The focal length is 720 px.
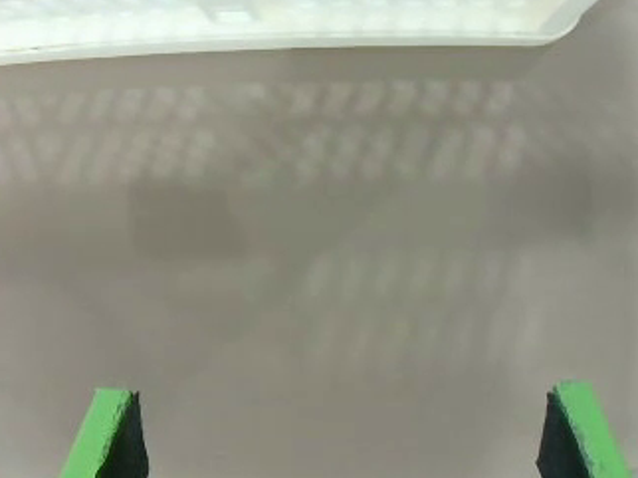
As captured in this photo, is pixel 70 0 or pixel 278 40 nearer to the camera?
pixel 70 0

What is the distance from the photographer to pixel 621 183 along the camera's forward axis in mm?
238

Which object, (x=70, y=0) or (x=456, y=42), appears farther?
(x=456, y=42)

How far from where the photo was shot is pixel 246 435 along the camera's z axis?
9.73 inches

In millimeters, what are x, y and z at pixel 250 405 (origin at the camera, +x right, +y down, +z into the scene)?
(-24, 58, 247)

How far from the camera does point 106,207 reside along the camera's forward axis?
0.810ft

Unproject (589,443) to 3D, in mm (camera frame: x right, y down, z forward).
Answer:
(46, 35, 114)

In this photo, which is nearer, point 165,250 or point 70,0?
point 70,0

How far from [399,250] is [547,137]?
0.213ft

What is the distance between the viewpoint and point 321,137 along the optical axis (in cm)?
24.3

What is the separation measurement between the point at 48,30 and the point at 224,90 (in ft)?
0.211

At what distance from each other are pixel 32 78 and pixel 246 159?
0.087 metres

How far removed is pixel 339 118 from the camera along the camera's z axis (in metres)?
0.242

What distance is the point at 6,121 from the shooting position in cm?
24.8

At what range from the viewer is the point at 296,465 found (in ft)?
0.809

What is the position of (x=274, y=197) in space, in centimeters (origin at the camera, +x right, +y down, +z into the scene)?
(-1.5, -1.4, 24.4)

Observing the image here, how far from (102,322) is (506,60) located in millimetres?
170

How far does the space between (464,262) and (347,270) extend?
40mm

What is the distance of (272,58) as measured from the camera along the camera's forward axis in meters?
0.242

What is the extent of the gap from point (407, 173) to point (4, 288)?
152 millimetres

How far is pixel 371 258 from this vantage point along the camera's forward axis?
0.243 m
